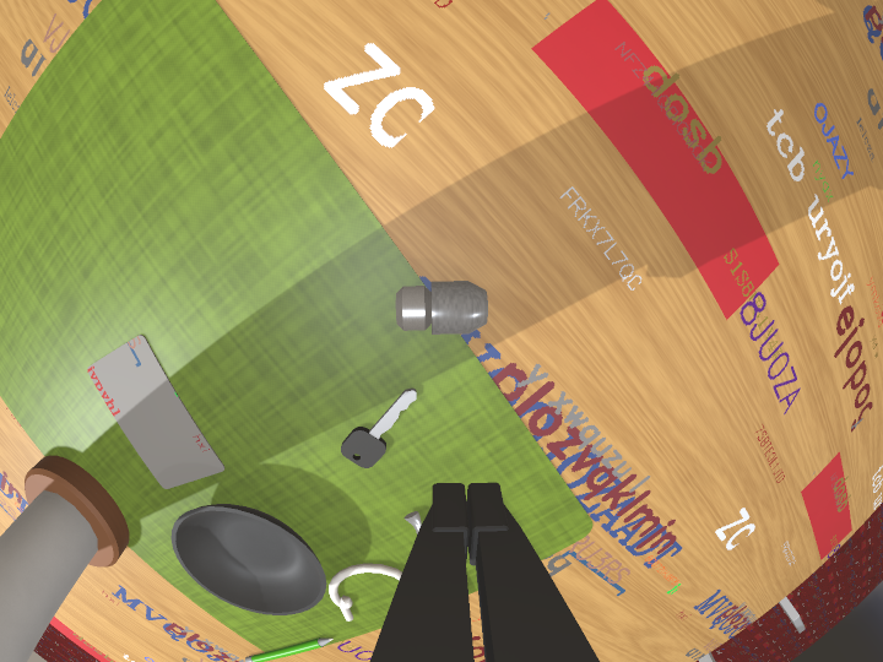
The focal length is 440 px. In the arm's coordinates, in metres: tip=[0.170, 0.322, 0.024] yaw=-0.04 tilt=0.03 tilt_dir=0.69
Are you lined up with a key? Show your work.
Key: pixel (372, 439)
Where the gripper would land: (448, 378)
Gap right in the picture: about -0.037 m
Gap up in the picture: about -0.031 m
Picture right, in the arm's axes = (cos(yaw), sin(yaw)) = (cos(-0.04), sin(-0.04)) = (0.999, -0.040)
Picture up, in the arm's axes = (-sin(yaw), cos(yaw)) = (0.040, 0.999)
Move = gap right * picture right + gap up * picture up = -0.037 * (0.999, -0.040) + (-0.031) * (0.040, 0.999) = (-0.038, -0.029) m
New position = tip + move = (0.170, 0.322) + (-0.038, -0.029) = (0.132, 0.293) m
Distance to move = sqrt((-0.038)^2 + (-0.029)^2) = 0.048 m
Lined up (within 0.02 m)? 0.048 >= 0.02, so no
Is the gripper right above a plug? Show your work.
Plug: pixel (442, 308)
Where the gripper would land: (448, 378)
Gap right in the picture: about -0.005 m
Gap up in the picture: about 0.039 m
Picture right, in the arm's axes = (cos(yaw), sin(yaw)) = (cos(-0.04), sin(-0.04)) = (0.999, -0.040)
Picture up, in the arm's axes = (-sin(yaw), cos(yaw)) = (0.040, 0.999)
Move = gap right * picture right + gap up * picture up = -0.005 * (0.999, -0.040) + 0.039 * (0.040, 0.999) = (-0.003, 0.039) m
New position = tip + move = (0.170, 0.322) + (-0.003, 0.039) = (0.167, 0.361) m
Distance to move = sqrt((-0.003)^2 + 0.039^2) = 0.039 m
Lined up (within 0.02 m)? 0.039 >= 0.02, so no
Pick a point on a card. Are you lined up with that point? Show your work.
Card: pixel (153, 414)
Where the gripper would land: (448, 378)
Gap right in the picture: about -0.159 m
Gap up in the picture: about -0.025 m
Picture right, in the arm's axes = (cos(yaw), sin(yaw)) = (cos(-0.04), sin(-0.04)) = (0.999, -0.040)
Picture up, in the arm's axes = (-sin(yaw), cos(yaw)) = (0.040, 0.999)
Move = gap right * picture right + gap up * picture up = -0.159 * (0.999, -0.040) + (-0.025) * (0.040, 0.999) = (-0.160, -0.019) m
New position = tip + move = (0.170, 0.322) + (-0.160, -0.019) = (0.010, 0.303) m
Distance to move = sqrt((-0.160)^2 + (-0.019)^2) = 0.161 m
Lined up (within 0.02 m)? 0.161 >= 0.02, so no
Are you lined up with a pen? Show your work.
Pen: pixel (288, 650)
Where the gripper would land: (448, 378)
Gap right in the picture: about -0.121 m
Gap up in the picture: about -0.238 m
Picture right, in the arm's axes = (cos(yaw), sin(yaw)) = (cos(-0.04), sin(-0.04)) = (0.999, -0.040)
Picture up, in the arm's axes = (-sin(yaw), cos(yaw)) = (0.040, 0.999)
Move = gap right * picture right + gap up * picture up = -0.121 * (0.999, -0.040) + (-0.238) * (0.040, 0.999) = (-0.130, -0.233) m
New position = tip + move = (0.170, 0.322) + (-0.130, -0.233) = (0.040, 0.089) m
Distance to move = sqrt((-0.130)^2 + (-0.233)^2) = 0.267 m
Lined up (within 0.02 m)? 0.267 >= 0.02, so no
